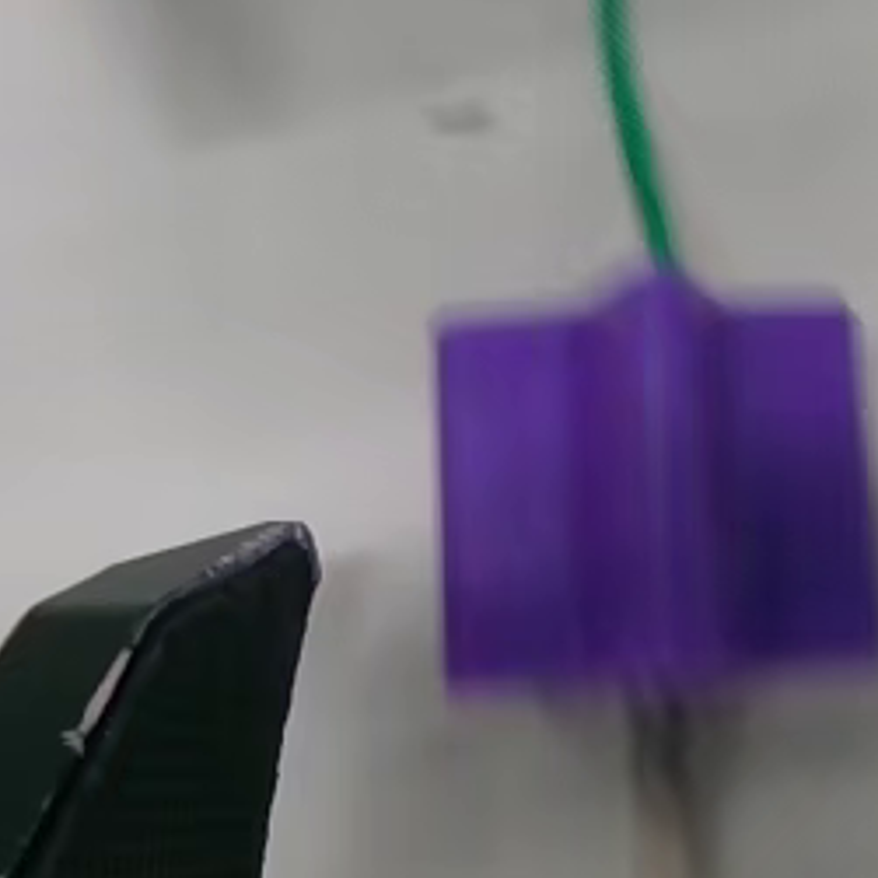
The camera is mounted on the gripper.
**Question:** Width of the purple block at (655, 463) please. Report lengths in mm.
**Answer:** My estimate is 31 millimeters.

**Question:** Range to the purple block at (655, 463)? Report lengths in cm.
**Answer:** I'd say 9.3 centimeters.

